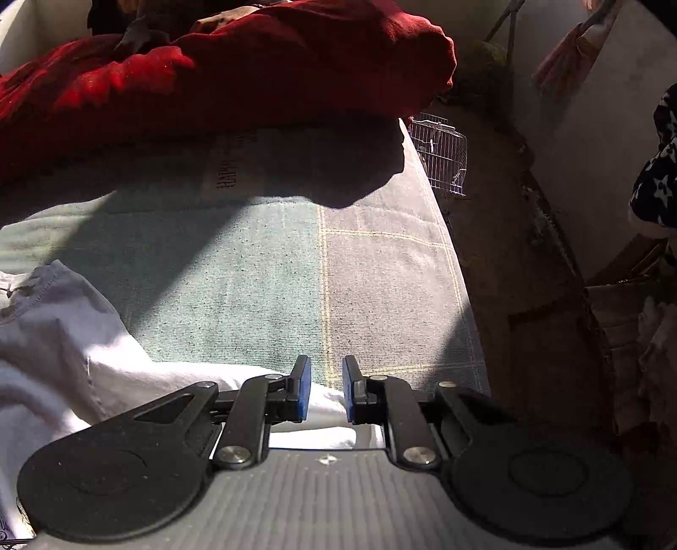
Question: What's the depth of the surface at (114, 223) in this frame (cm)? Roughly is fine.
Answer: 30 cm

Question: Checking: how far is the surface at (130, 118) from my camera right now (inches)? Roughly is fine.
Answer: 13 in

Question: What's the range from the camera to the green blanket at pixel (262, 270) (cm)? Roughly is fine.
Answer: 29 cm

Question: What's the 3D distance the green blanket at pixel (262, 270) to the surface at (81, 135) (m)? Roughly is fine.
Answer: 0.36 m

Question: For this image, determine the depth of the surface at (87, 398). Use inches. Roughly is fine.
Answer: 8 in

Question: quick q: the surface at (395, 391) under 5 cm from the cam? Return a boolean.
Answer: False

